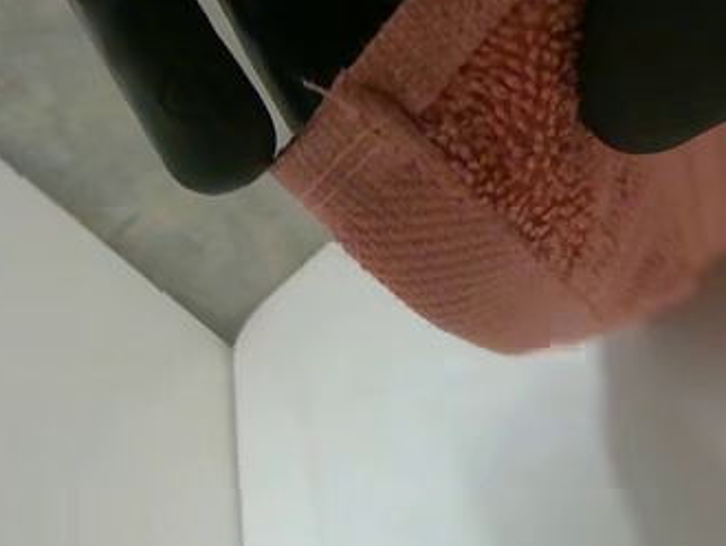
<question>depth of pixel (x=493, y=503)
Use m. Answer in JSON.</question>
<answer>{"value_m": 0.436}</answer>
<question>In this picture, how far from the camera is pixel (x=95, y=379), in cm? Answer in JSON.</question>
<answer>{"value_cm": 59.3}</answer>
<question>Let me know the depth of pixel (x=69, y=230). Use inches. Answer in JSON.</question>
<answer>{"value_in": 28.2}</answer>
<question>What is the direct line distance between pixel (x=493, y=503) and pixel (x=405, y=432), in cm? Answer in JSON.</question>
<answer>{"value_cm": 9.8}</answer>
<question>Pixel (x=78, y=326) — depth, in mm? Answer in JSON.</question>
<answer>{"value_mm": 622}</answer>
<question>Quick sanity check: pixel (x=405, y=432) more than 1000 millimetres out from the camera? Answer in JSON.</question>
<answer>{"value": false}</answer>
